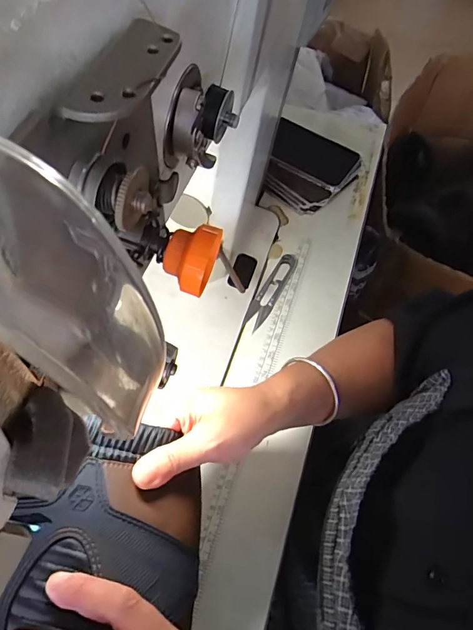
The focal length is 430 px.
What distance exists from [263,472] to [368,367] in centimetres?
15.6

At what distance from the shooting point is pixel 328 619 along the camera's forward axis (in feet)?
0.958

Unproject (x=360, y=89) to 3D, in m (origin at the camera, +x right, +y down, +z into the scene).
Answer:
(0.351, -0.643, 1.233)

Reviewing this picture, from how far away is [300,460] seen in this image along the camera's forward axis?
0.457m

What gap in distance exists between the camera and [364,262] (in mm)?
664

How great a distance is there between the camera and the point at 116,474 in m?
0.275

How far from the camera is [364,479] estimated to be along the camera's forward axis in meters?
0.292

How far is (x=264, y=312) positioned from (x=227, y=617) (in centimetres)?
31.4

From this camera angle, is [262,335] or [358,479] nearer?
[358,479]

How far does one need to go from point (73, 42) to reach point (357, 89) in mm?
1326

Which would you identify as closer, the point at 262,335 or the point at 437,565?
the point at 437,565

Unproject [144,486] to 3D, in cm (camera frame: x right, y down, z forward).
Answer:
(-5.8, 10.8, 27.4)

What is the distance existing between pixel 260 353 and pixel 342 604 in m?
0.274

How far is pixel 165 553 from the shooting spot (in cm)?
26.3

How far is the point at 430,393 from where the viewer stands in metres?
0.327

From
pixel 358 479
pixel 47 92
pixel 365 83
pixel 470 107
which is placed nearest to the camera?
pixel 47 92

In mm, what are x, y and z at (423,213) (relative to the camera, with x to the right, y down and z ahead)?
(415, -226, 963)

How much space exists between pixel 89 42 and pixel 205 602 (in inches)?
16.77

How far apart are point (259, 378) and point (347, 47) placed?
41.97 inches

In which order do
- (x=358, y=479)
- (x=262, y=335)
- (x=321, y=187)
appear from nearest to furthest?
(x=358, y=479) → (x=262, y=335) → (x=321, y=187)

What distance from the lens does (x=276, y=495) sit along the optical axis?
1.457 feet

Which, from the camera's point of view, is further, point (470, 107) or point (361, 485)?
point (470, 107)

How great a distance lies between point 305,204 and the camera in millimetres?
593
